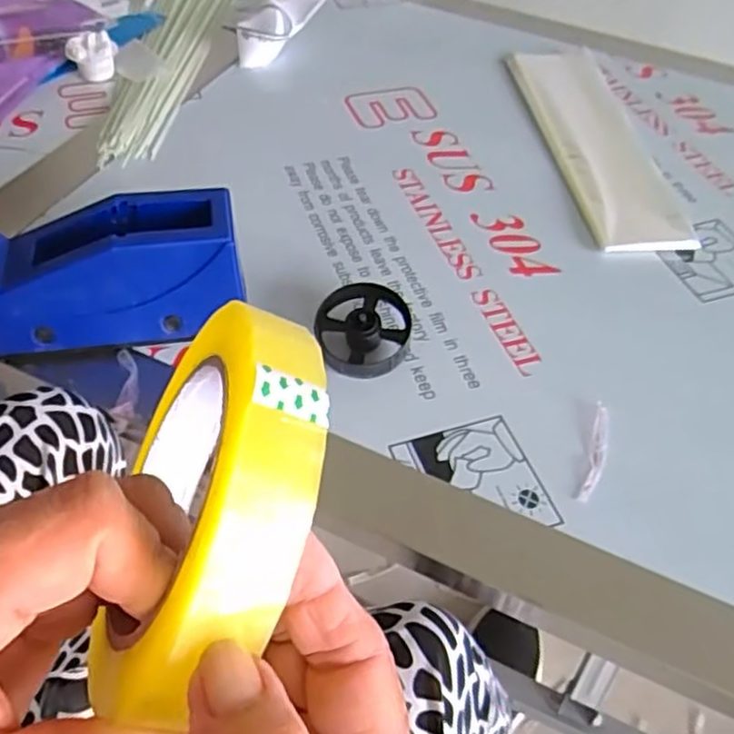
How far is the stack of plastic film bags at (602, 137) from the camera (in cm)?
76.2
